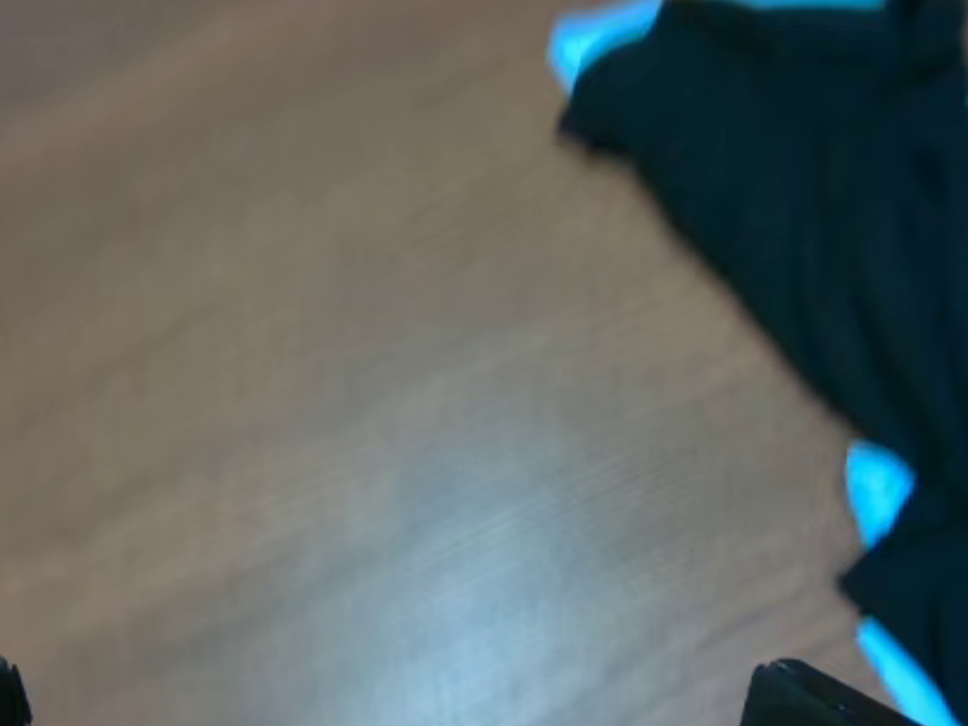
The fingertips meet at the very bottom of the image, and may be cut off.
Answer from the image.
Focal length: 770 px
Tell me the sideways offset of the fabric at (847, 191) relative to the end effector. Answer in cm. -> 21.1 cm to the right
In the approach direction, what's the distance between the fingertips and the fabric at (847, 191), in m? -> 0.292 m
